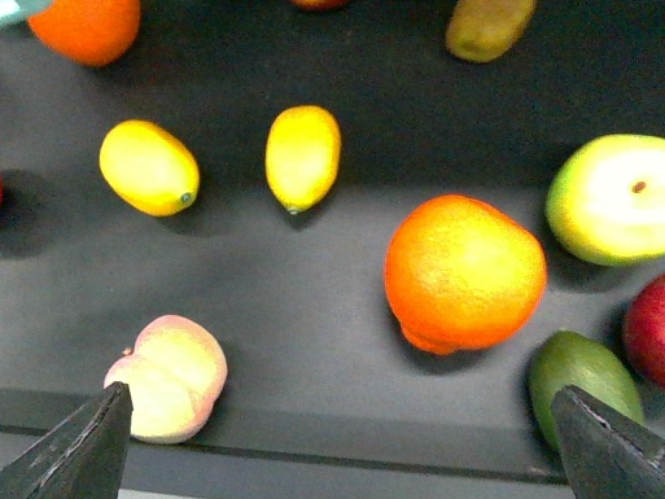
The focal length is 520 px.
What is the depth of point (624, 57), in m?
0.398
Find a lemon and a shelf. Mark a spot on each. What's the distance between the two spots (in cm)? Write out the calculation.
Lemon: at (149, 169), depth ≈ 36.9 cm
Shelf: at (270, 307), depth ≈ 38.2 cm
Offset across the image ≈ 13.2 cm
Depth offset = 38.2 - 36.9 = 1.3 cm
Straight-line distance = √(offset across the image² + depth offset²) = √(13.2² + 1.3²) = 13.3 cm
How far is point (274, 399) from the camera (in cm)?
36.3
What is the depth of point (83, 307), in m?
0.407
